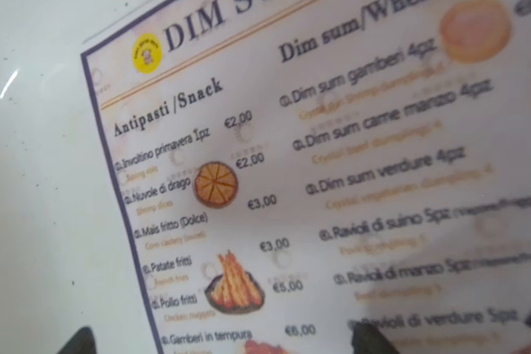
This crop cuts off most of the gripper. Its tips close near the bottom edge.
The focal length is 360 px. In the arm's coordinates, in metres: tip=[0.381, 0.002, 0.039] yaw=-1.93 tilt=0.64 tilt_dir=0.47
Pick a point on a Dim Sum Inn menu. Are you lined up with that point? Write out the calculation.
Dim Sum Inn menu: at (366, 157)
Going straight down, the gripper lands at: (266, 308)
Gap right in the picture ≈ 0.031 m
Gap up in the picture ≈ 0.047 m
Picture right, in the arm's axes = (cos(yaw), sin(yaw)) = (cos(-1.93), sin(-1.93)) = (-0.352, -0.936)
Picture up, in the arm's axes = (-sin(yaw), cos(yaw)) = (0.936, -0.352)
Move = gap right × picture right + gap up × picture up = 0.031 × (-0.352, -0.936) + 0.047 × (0.936, -0.352) = (0.033, -0.046) m
Target = tip + move = (0.381, 0.002) + (0.033, -0.046) = (0.414, -0.044) m
Length of the move = √(0.033² + (-0.046)²) = 0.057 m
Lined up (within 0.02 m)? 0.057 ≥ 0.02, so no
